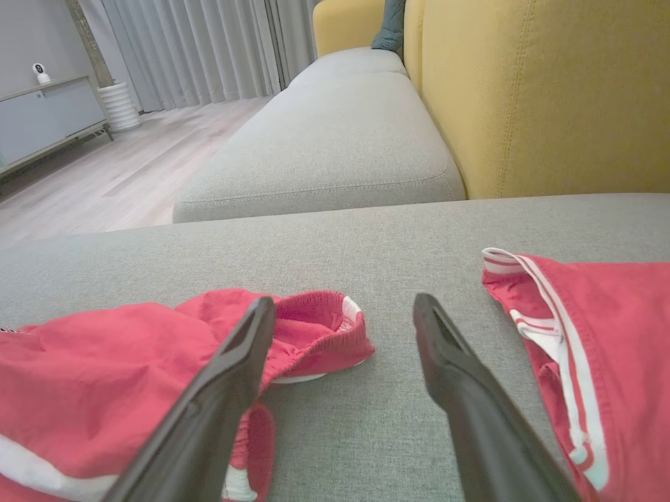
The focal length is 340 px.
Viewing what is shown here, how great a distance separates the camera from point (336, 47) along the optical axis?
2.55m

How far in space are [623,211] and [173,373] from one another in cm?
44.6

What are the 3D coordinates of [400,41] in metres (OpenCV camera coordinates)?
(0.387, -1.226, 2.091)

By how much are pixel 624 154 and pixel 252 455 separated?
1.902 ft

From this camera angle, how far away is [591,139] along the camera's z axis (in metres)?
0.46

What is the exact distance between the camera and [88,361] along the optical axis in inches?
7.88

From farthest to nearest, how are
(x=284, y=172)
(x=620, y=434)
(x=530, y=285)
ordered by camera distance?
(x=284, y=172)
(x=530, y=285)
(x=620, y=434)

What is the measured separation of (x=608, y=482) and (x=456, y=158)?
0.65 metres

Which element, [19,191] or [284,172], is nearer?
[284,172]

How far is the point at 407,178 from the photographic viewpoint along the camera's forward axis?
602mm

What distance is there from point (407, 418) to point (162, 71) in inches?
170.26

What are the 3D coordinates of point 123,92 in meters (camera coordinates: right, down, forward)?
(-1.834, -1.374, 3.061)

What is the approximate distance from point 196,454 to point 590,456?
0.542 ft

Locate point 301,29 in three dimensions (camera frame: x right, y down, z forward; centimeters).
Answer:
(-31.2, -204.7, 332.1)

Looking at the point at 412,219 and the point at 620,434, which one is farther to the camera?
the point at 412,219

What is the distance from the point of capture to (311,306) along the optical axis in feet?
0.79

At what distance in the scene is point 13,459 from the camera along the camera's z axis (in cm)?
18.2

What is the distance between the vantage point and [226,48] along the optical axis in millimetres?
3446

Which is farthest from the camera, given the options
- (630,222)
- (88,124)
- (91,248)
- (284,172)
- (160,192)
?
(88,124)

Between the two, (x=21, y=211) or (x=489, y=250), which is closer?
(x=489, y=250)

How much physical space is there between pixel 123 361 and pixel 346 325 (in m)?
0.14

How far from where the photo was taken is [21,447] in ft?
0.61

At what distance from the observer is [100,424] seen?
178mm
